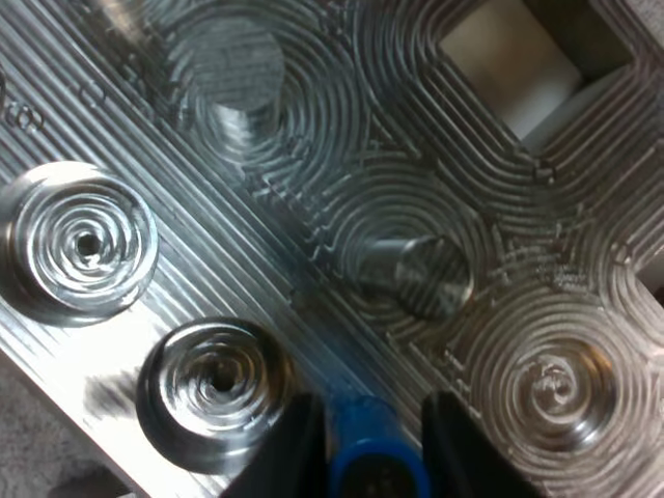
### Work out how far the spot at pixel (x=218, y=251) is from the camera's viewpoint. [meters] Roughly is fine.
0.16m

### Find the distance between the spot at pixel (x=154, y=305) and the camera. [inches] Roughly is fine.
6in

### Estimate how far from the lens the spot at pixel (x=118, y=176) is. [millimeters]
158mm

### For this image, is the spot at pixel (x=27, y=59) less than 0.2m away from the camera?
Yep

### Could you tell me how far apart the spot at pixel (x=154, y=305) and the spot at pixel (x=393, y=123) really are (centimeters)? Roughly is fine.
8cm

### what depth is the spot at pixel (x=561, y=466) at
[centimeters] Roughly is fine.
18cm

